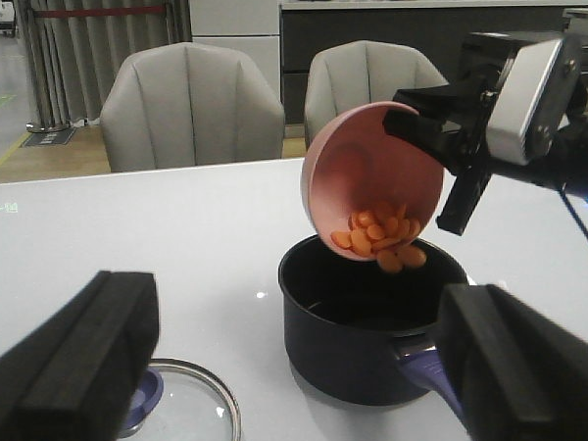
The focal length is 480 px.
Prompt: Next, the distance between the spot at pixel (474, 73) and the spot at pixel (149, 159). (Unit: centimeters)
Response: 109.8 centimeters

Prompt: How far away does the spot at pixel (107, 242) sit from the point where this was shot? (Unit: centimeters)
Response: 67.2 centimeters

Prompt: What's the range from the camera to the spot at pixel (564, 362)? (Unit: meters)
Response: 0.074 meters

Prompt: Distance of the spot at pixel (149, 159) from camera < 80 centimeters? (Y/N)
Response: N

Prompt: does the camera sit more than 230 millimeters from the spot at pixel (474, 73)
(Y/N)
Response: Y

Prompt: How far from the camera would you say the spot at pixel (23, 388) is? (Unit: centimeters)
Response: 7.3 centimeters

